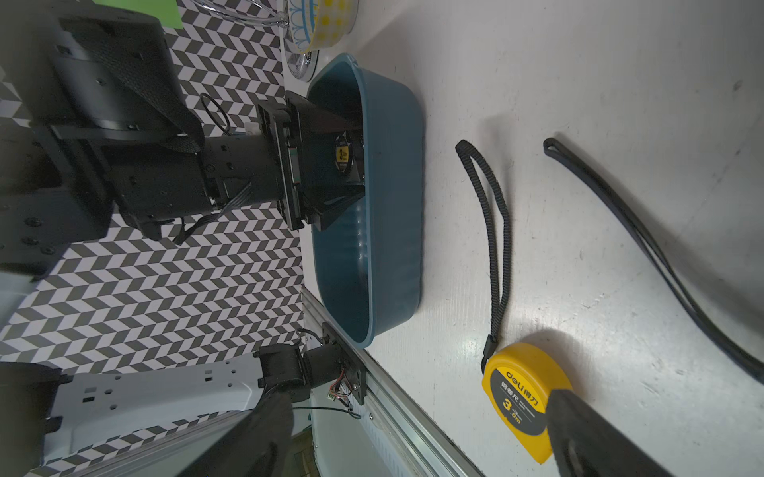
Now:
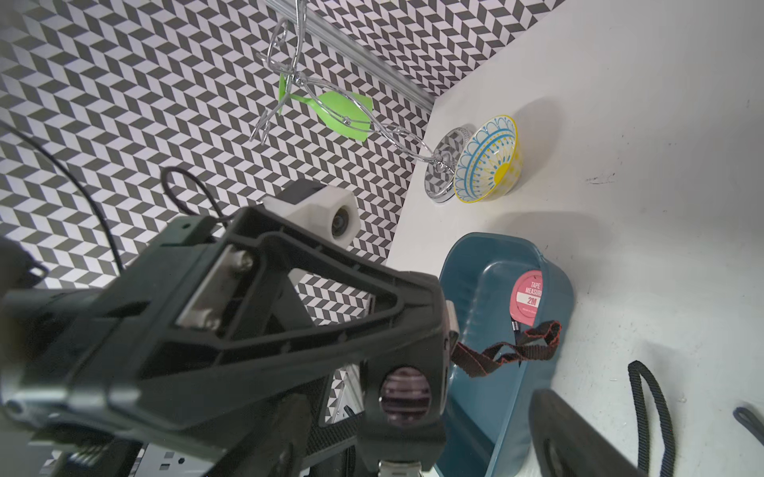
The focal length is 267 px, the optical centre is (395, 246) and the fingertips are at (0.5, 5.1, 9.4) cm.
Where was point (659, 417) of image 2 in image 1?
[493, 192]
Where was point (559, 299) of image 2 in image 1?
[393, 113]
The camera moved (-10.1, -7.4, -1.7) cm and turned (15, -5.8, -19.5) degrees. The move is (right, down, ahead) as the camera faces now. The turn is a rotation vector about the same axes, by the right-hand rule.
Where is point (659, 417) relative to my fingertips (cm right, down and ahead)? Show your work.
In image 1: (493, 192)
Lens distortion: small
Corrected for the turn = (493, 192) rotated by (-15, 5.8, 19.5) degrees = (525, 303)
Disparity in x = 525 − 659 = -134 px
Pixels from centre = 525 − 395 = 130 px
Depth = (focal length × move right − pixels from centre × move ahead) ÷ disparity = (267 × (-10.1) − 130 × (-1.7)) ÷ (-134) = (-2696.7 − (-221)) ÷ (-134) = -2475.7 ÷ (-134) = 18.5 cm
Right of the camera ≈ 18.3 cm
Down from the camera ≈ 11.1 cm
From the fingertips = (right, down, depth) − fingertips = (18.3, 11.1, 18.5) − (0.5, 5.1, 9.4) = (17.8, 6.0, 9.1) cm
Between the fingers? no
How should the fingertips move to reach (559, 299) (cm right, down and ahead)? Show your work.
In image 1: (393, 113)
Lens distortion: small
Corrected for the turn = (393, 113) rotated by (-15, 5.8, 19.5) degrees = (449, 200)
Disparity in x = 449 − 559 = -110 px
Pixels from centre = 449 − 395 = 54 px
Depth = (focal length × move right − pixels from centre × move ahead) ÷ disparity = (267 × (-10.1) − 54 × (-1.7)) ÷ (-110) = (-2696.7 − (-91.8)) ÷ (-110) = -2604.9 ÷ (-110) = 23.7 cm
Right of the camera ≈ 14.5 cm
Down from the camera ≈ 4.3 cm
From the fingertips = (right, down, depth) − fingertips = (14.5, 4.3, 23.7) − (0.5, 5.1, 9.4) = (14.0, -0.8, 14.3) cm
Between the fingers? no
